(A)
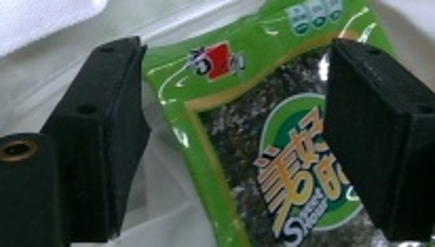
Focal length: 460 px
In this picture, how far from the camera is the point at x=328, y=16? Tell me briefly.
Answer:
About 7.2 inches from the camera.
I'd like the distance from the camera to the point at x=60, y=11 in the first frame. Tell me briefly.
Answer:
5.0 inches.
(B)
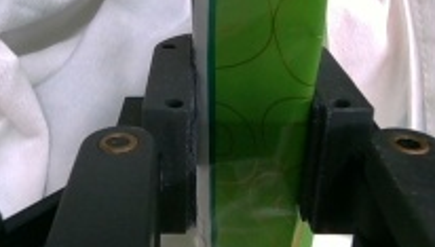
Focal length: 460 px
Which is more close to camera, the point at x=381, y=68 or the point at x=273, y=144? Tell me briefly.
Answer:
The point at x=273, y=144 sits closer.
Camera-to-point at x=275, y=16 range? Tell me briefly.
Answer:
That's 2.9 inches.
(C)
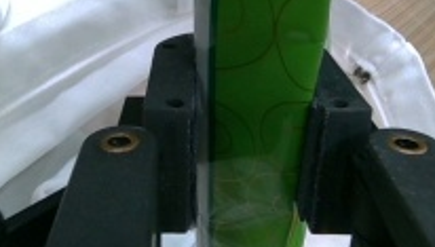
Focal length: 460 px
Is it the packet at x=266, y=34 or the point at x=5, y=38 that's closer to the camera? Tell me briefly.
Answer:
the packet at x=266, y=34
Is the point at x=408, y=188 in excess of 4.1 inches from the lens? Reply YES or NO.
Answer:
NO
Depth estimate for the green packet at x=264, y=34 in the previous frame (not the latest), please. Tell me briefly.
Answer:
Approximately 3.0 inches.
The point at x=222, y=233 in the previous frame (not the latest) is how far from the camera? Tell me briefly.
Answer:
Somewhere near 3.9 inches.
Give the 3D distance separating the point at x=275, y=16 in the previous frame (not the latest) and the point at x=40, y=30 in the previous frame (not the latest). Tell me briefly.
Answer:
Roughly 4.3 inches in a straight line.
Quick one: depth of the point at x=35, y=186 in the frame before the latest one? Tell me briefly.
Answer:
Roughly 5.6 inches.
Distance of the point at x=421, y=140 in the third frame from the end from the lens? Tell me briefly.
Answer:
Depth: 3.2 inches.
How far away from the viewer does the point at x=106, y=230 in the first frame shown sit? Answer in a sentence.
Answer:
The point at x=106, y=230 in the first frame shown sits about 3.3 inches away.
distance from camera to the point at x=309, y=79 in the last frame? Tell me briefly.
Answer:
3.2 inches.
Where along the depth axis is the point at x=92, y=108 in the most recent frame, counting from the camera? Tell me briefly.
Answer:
Looks like 8.6 inches.
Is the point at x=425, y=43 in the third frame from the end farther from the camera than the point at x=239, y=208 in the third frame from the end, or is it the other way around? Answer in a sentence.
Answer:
The point at x=425, y=43 in the third frame from the end sits farther back.
